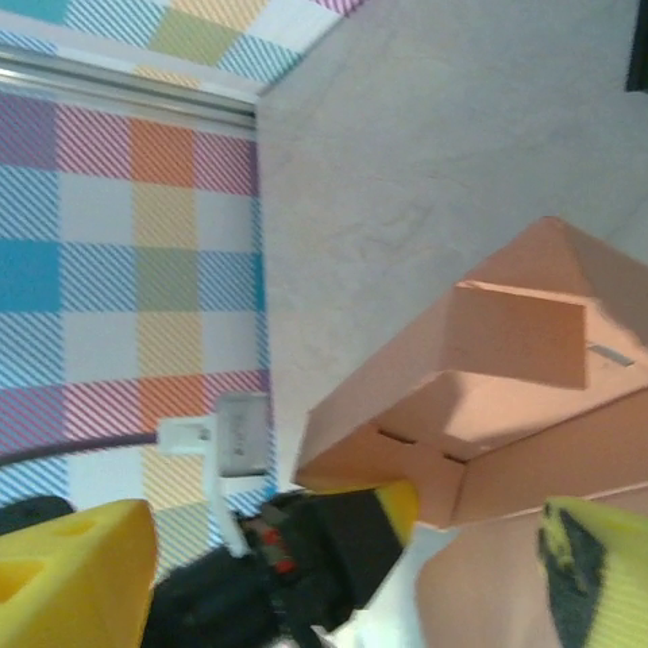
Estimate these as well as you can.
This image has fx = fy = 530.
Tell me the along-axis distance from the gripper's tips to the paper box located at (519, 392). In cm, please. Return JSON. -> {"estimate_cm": 13.2}
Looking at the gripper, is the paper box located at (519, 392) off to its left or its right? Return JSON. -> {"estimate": "right"}
